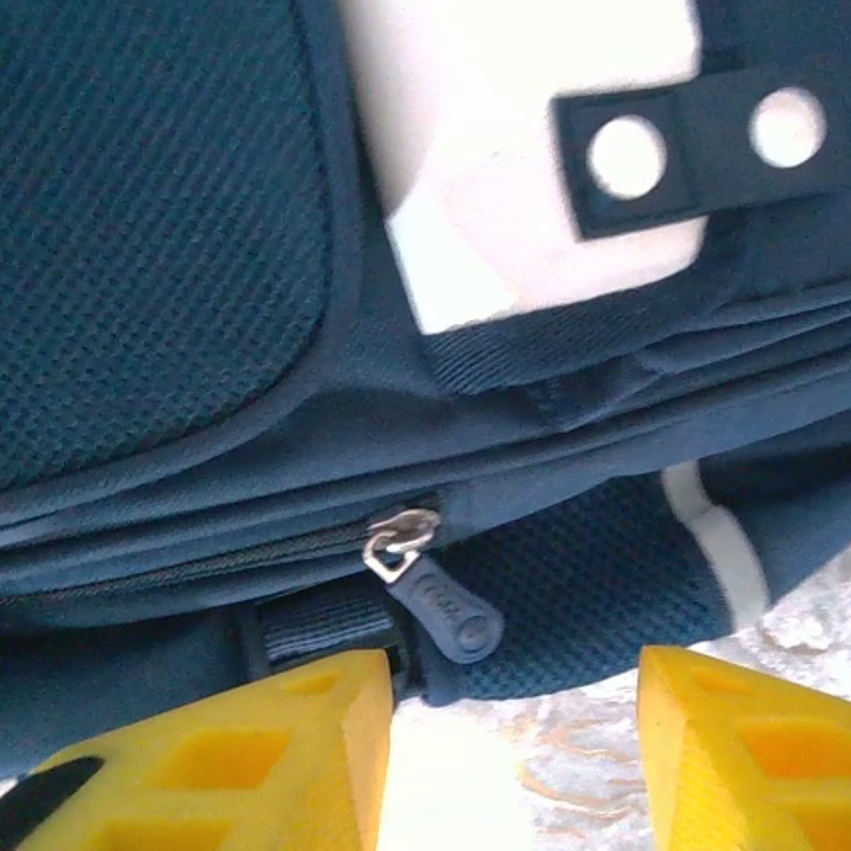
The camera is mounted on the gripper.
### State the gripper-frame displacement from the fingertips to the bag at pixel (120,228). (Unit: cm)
left by 5.7, up by 5.4, forward by 3.4

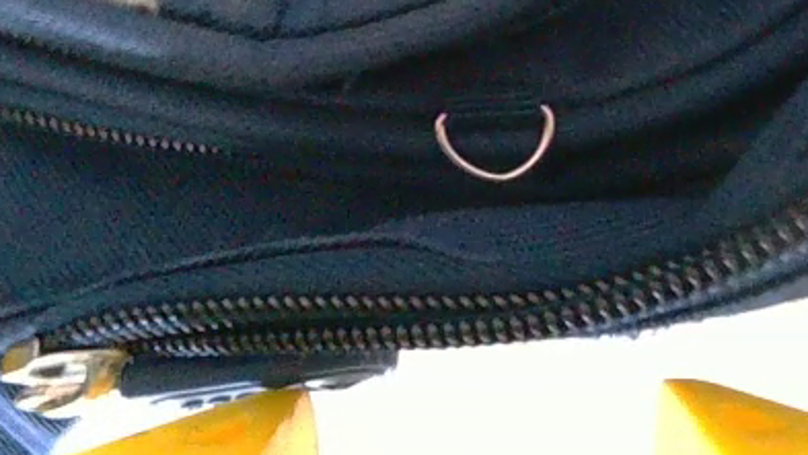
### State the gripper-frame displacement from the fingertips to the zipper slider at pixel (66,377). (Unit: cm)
left by 4.9, up by 0.5, forward by 0.2

